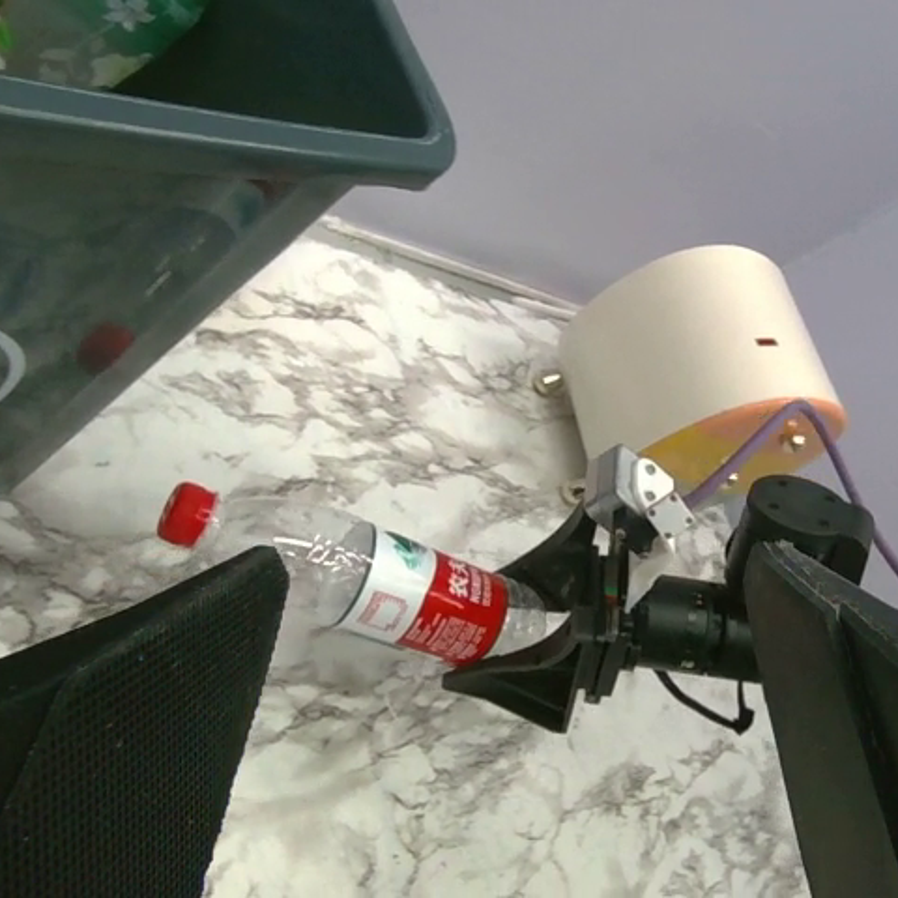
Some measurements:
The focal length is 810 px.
> If a robot used the red cap @ (189, 509)'s position as its estimate of where the red-labelled bottle @ (382, 588) is, which way would that estimate be off in the image, right or left?
left
> After swapping the red-labelled bottle @ (382, 588) with the red cap @ (189, 509), is the red cap @ (189, 509) on the left or right side of the red-labelled bottle @ (382, 588), as seen by the camera?
right
